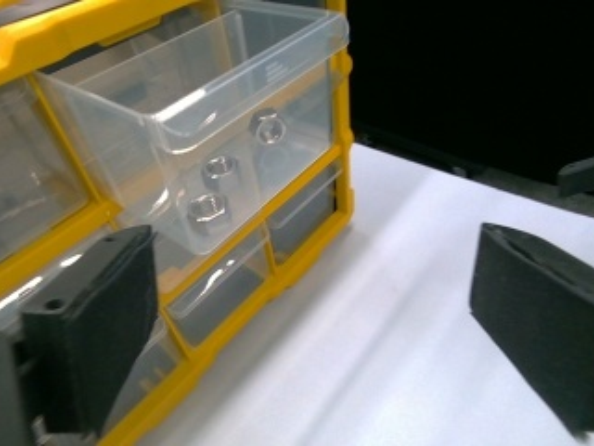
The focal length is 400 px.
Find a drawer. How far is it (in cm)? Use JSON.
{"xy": [197, 121], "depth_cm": 14.9}
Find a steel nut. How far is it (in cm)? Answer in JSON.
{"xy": [208, 207], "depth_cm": 19.1}
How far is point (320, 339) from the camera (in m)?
0.40
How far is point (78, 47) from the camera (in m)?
0.19
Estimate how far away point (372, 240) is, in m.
0.48
